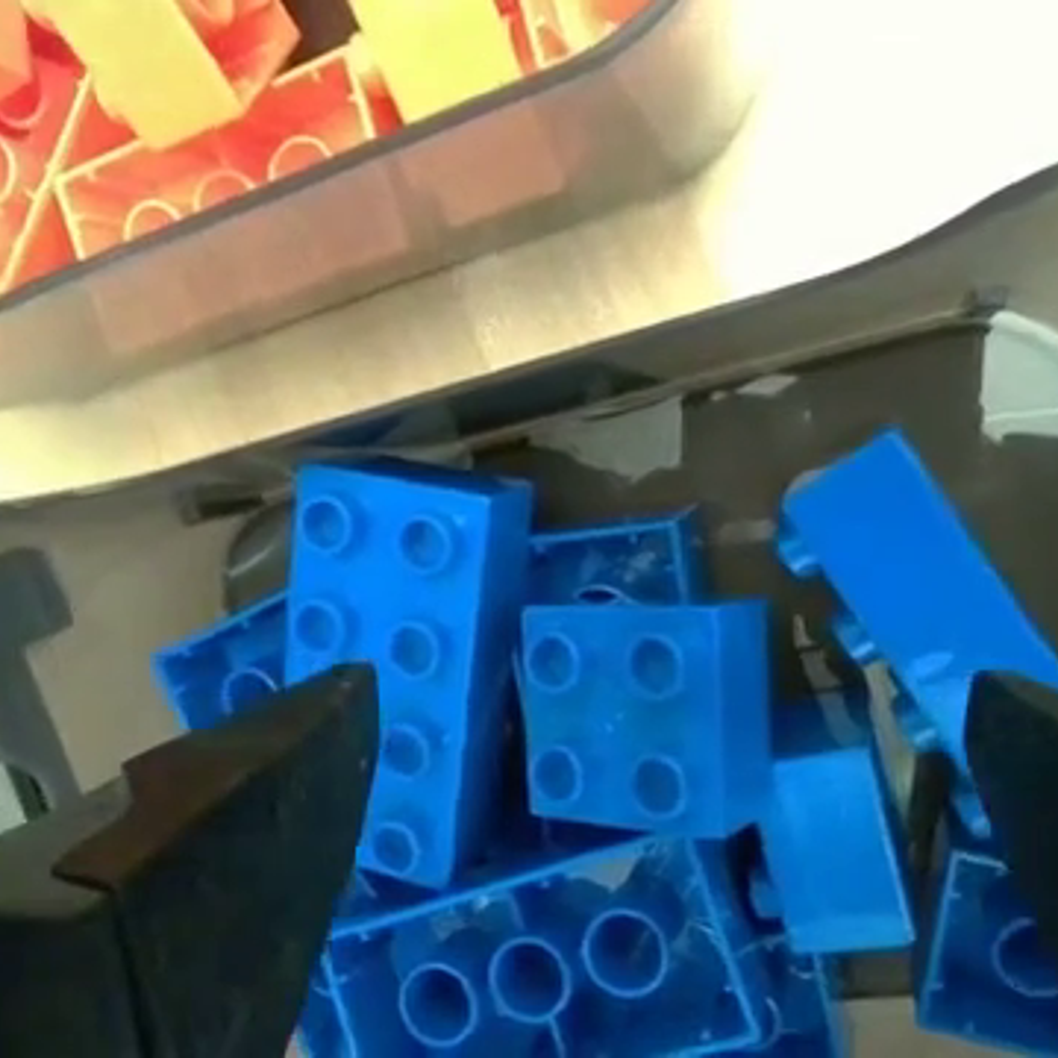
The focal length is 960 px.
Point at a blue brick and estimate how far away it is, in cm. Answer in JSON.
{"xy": [874, 533], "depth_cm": 13.4}
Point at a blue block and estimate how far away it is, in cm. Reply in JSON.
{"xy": [409, 533], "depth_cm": 14.1}
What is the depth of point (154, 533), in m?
0.209
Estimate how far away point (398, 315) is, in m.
0.188
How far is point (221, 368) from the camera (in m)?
0.200
